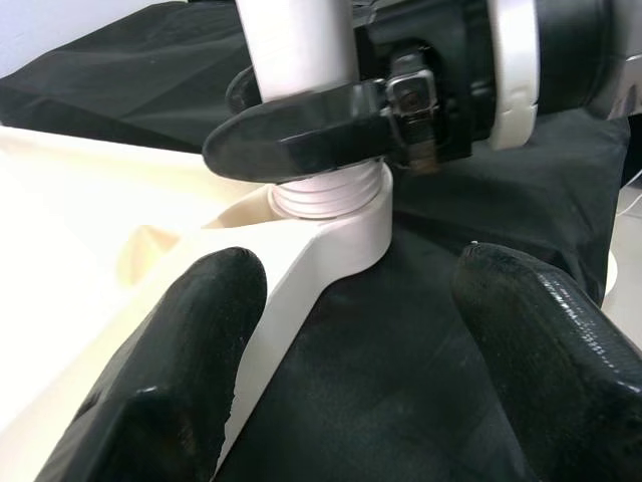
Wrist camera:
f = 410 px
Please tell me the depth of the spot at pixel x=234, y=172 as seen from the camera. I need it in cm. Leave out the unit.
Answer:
13.1
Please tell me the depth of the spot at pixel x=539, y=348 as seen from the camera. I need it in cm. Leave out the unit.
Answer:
6.6
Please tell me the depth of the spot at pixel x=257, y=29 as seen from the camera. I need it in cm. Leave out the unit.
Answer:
11.3
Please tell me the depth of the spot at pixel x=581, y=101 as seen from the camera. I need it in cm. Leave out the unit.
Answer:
11.8
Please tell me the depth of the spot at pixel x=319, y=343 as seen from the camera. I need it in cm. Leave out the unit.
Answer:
15.2
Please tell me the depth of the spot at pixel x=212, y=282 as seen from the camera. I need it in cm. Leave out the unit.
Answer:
7.8
